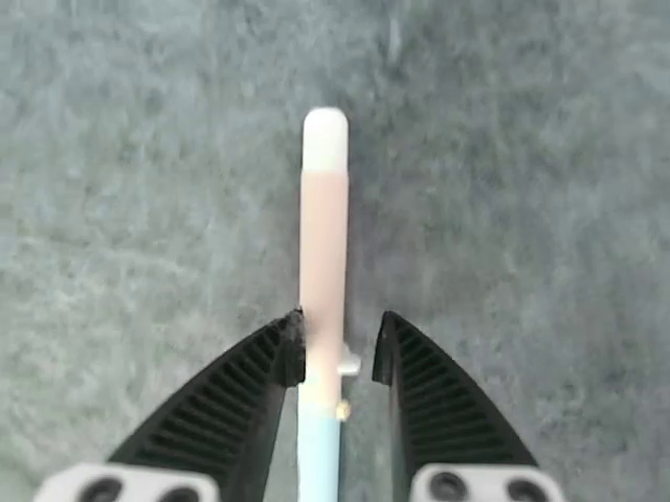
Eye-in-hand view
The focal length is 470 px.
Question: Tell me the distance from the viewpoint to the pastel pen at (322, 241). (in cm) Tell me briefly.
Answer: The distance from the camera to the pastel pen at (322, 241) is 12.5 centimetres.

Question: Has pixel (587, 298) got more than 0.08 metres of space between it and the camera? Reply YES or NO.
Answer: YES

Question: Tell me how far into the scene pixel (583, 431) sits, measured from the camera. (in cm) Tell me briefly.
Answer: The distance between the lens and pixel (583, 431) is 13.6 centimetres.

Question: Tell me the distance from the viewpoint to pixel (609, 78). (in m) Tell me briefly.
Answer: In camera coordinates, pixel (609, 78) has a depth of 0.119 metres.

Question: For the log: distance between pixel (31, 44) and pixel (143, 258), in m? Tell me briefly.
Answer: The segment joining pixel (31, 44) and pixel (143, 258) has a length of 0.065 metres.

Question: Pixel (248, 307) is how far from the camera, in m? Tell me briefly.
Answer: Pixel (248, 307) sits 0.136 metres from the camera.

